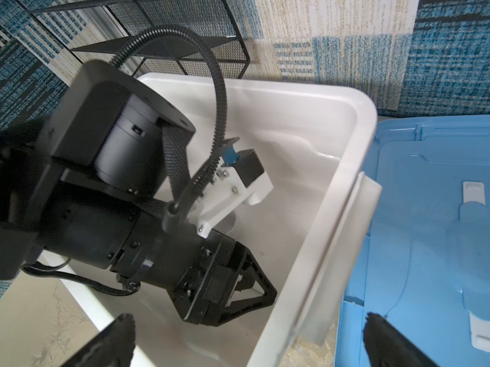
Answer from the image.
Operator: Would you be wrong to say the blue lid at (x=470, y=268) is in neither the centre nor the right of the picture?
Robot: yes
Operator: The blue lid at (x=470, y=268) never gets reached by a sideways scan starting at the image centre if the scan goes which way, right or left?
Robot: left
